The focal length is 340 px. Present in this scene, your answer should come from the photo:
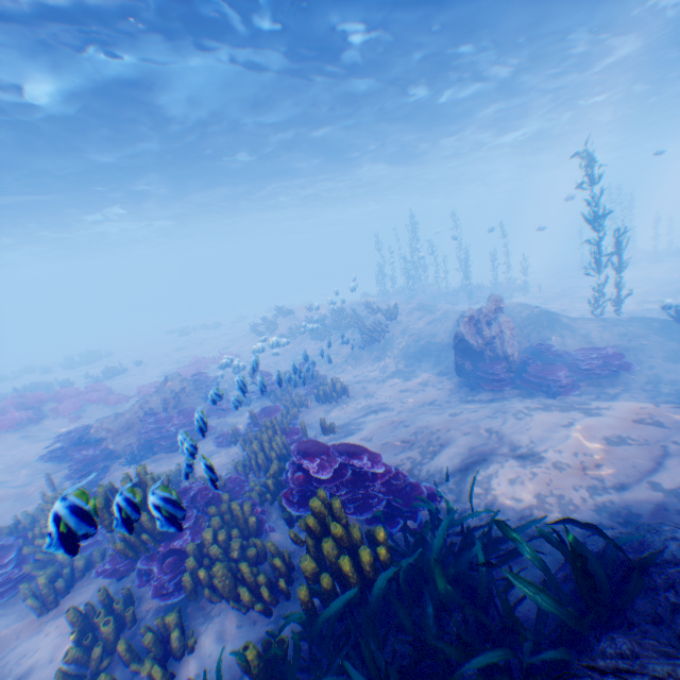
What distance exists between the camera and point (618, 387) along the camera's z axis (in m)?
10.0

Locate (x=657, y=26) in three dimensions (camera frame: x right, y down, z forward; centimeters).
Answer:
(1424, -1410, 1527)

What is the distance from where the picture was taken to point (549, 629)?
3270 mm

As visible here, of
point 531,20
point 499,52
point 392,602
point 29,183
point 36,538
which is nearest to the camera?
point 392,602

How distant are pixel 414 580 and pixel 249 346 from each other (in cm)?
2247

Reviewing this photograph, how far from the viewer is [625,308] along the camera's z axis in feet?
58.9

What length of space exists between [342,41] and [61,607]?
17.6 metres

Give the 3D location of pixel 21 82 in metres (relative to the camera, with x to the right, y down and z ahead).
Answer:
(-10.70, -8.66, 11.43)

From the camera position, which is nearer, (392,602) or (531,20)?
(392,602)

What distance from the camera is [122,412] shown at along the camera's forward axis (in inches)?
474

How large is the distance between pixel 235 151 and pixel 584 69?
20.2m

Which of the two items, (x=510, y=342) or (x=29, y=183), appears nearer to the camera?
(x=510, y=342)

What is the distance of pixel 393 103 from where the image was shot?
1833 centimetres

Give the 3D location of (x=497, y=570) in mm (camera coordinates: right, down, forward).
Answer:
(1836, 2677, 3957)

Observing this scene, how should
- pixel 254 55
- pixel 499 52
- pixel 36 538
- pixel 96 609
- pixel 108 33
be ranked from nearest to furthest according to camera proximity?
pixel 96 609
pixel 36 538
pixel 108 33
pixel 254 55
pixel 499 52

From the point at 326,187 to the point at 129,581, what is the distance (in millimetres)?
35995

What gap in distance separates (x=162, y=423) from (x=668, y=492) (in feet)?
40.3

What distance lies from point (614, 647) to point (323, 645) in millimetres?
2666

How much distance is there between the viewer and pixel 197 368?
20719 mm

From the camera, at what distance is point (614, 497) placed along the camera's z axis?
4387 millimetres

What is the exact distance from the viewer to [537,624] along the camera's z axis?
121 inches

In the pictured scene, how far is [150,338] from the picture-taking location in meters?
41.8

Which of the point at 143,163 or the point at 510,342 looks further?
the point at 143,163
